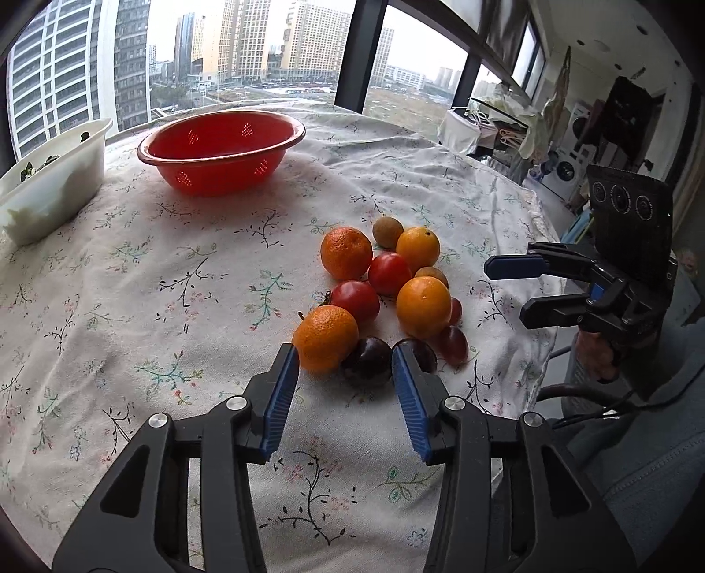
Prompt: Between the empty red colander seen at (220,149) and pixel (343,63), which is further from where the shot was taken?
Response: Pixel (343,63) is more distant.

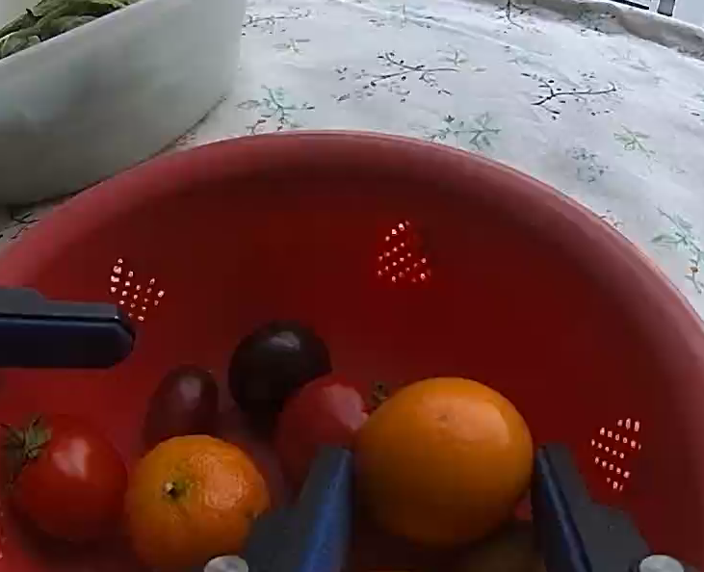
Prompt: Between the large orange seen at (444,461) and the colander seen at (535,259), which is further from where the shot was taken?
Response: The colander is more distant.

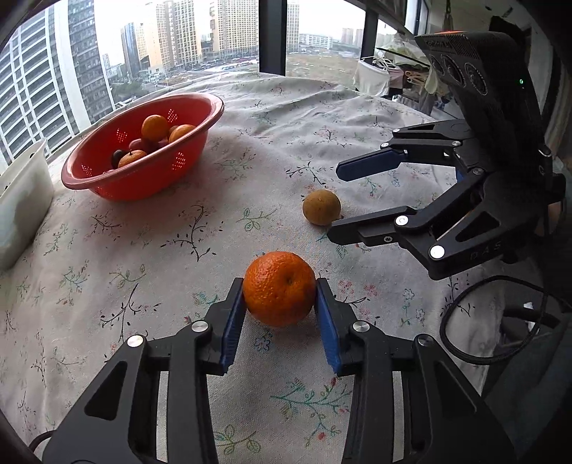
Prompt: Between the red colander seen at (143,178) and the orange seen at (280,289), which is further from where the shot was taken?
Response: The red colander is more distant.

